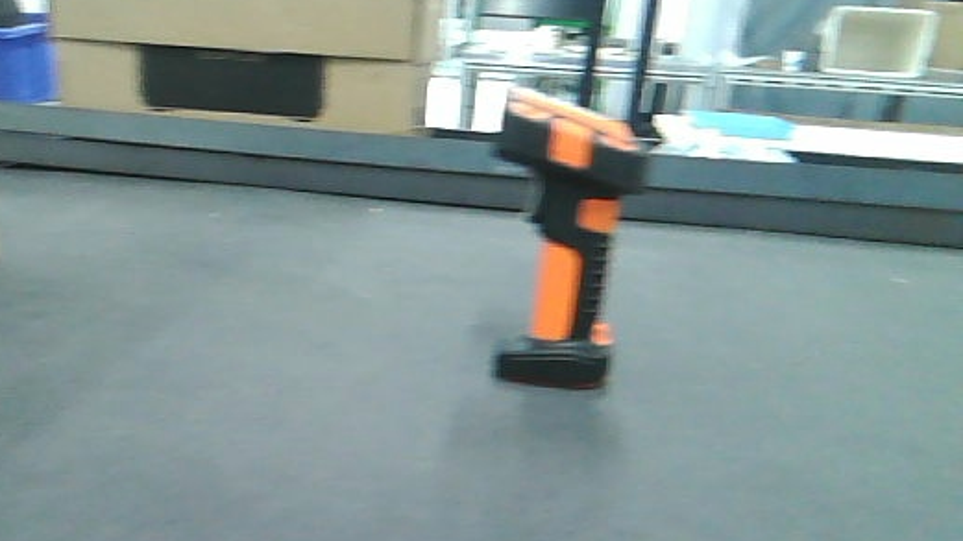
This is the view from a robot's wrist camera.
How broad is the package at pixel (300, 91)?
8.0 centimeters.

Length of the package at pixel (300, 91)?
47.5 centimeters.

